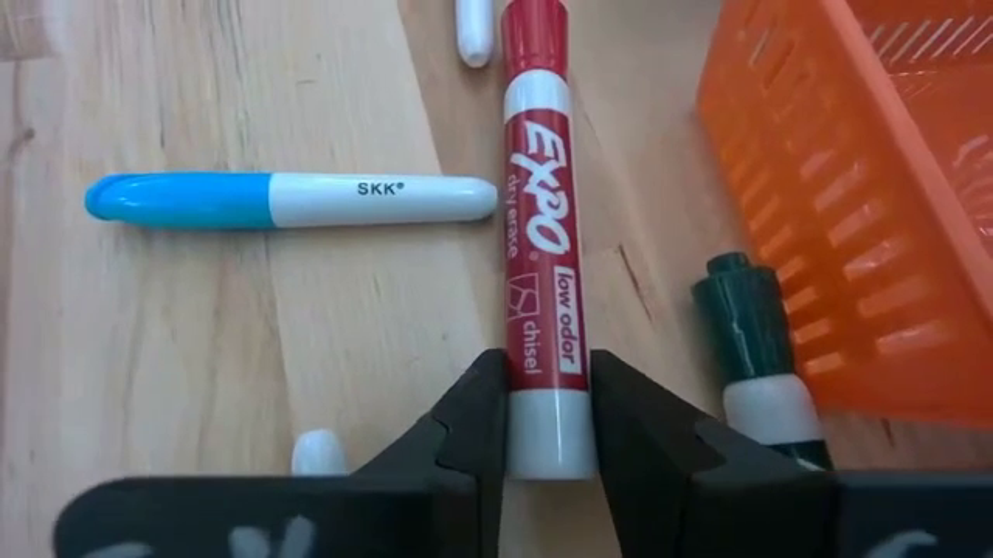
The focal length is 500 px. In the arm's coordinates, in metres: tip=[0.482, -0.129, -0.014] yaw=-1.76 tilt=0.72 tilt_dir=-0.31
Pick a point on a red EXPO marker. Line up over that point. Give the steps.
Red EXPO marker: at (534, 233)
Spot straight below the gripper: (546, 366)
Gap right in the picture ≈ -0.005 m
Gap up in the picture ≈ 0.025 m
Picture right, in the arm's axes = (cos(yaw), sin(yaw)) = (cos(-1.76), sin(-1.76)) = (-0.188, -0.982)
Picture up, in the arm's axes = (-sin(yaw), cos(yaw)) = (0.982, -0.188)
Move = gap right × picture right + gap up × picture up = -0.005 × (-0.188, -0.982) + 0.025 × (0.982, -0.188) = (0.025, 0.000) m
Target = tip + move = (0.482, -0.129) + (0.025, 0.000) = (0.507, -0.129) m
Length of the move = √(0.025² + 0.000²) = 0.025 m
Already lined up (within 0.02 m)? 0.025 ≥ 0.02, so no
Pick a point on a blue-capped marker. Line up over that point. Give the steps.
Blue-capped marker: at (287, 197)
Spot straight below the gripper: (546, 366)
Gap right in the picture ≈ -0.057 m
Gap up in the picture ≈ 0.033 m
Picture right, in the arm's axes = (cos(yaw), sin(yaw)) = (cos(-1.76), sin(-1.76)) = (-0.188, -0.982)
Picture up, in the arm's axes = (-sin(yaw), cos(yaw)) = (0.982, -0.188)
Move = gap right × picture right + gap up × picture up = -0.057 × (-0.188, -0.982) + 0.033 × (0.982, -0.188) = (0.043, 0.050) m
Target = tip + move = (0.482, -0.129) + (0.043, 0.050) = (0.525, -0.079) m
Length of the move = √(0.043² + 0.050²) = 0.066 m
Already lined up (within 0.02 m)? 0.066 ≥ 0.02, so no
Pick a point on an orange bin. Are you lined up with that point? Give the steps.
Orange bin: at (869, 202)
Spot straight below the gripper: (546, 366)
Gap right in the picture ≈ 0.044 m
Gap up in the picture ≈ 0.019 m
Picture right, in the arm's axes = (cos(yaw), sin(yaw)) = (cos(-1.76), sin(-1.76)) = (-0.188, -0.982)
Picture up, in the arm's axes = (-sin(yaw), cos(yaw)) = (0.982, -0.188)
Move = gap right × picture right + gap up × picture up = 0.044 × (-0.188, -0.982) + 0.019 × (0.982, -0.188) = (0.010, -0.047) m
Target = tip + move = (0.482, -0.129) + (0.010, -0.047) = (0.492, -0.176) m
Length of the move = √(0.010² + (-0.047)²) = 0.048 m
Lined up (within 0.02 m)? 0.048 ≥ 0.02, so no
